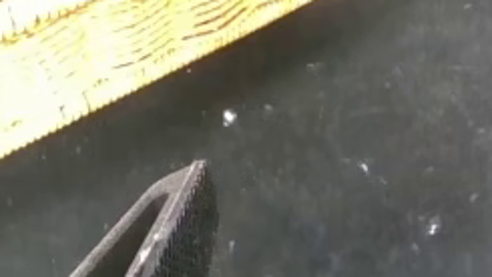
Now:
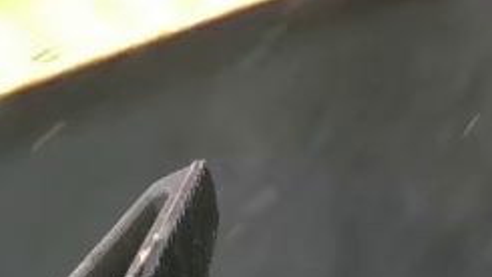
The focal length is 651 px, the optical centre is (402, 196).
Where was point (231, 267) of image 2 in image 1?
out of view
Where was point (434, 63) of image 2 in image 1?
hidden
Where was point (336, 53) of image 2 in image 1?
[47, 250]
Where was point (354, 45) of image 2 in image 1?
[73, 234]
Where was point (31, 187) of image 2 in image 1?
out of view
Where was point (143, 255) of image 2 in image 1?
on the gripper
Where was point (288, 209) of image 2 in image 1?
out of view
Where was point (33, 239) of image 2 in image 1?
out of view
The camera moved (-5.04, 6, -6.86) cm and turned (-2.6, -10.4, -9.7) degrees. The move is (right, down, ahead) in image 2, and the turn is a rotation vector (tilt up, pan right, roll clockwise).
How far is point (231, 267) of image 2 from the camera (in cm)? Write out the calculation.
Same point in image 1: out of view, so can't triangulate
Estimated depth ≈ 27.9 cm
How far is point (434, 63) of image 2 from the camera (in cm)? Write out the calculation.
Same point in image 1: hidden, so can't triangulate
Estimated depth ≈ 31.6 cm
